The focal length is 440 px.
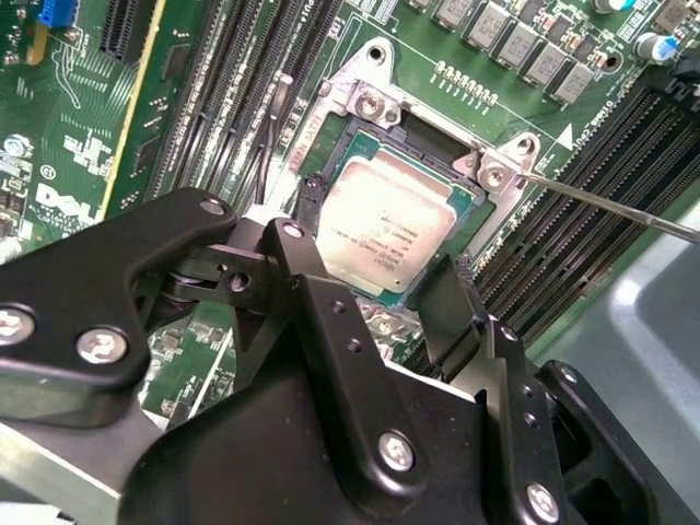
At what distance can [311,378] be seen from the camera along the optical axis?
76 millimetres

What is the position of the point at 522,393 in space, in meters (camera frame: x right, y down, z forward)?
(0.038, 0.029, 0.094)

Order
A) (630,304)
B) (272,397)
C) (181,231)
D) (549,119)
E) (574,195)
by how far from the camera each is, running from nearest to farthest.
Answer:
(272,397) < (181,231) < (574,195) < (549,119) < (630,304)

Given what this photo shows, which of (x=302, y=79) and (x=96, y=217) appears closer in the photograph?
(x=302, y=79)

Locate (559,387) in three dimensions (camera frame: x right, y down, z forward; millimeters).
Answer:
(54, 33, 110)

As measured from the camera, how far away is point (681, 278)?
146mm

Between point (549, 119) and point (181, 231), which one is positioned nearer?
point (181, 231)

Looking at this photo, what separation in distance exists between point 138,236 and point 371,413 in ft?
0.183

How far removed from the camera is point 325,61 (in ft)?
0.425

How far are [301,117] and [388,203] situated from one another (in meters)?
0.039

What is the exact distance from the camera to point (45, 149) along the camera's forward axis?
0.481ft

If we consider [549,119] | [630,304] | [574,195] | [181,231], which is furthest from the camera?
[630,304]

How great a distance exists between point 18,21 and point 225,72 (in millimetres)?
52

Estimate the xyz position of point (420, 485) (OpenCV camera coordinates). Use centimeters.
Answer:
(1.0, 3.2, 6.1)

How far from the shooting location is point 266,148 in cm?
14.2

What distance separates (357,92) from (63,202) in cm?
11.4

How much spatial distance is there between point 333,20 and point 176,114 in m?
0.055

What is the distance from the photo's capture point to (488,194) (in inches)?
5.77

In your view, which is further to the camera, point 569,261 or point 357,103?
point 569,261

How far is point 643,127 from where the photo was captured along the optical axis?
136mm

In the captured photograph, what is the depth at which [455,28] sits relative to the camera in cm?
12.2

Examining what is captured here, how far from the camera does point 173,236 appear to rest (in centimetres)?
9.0
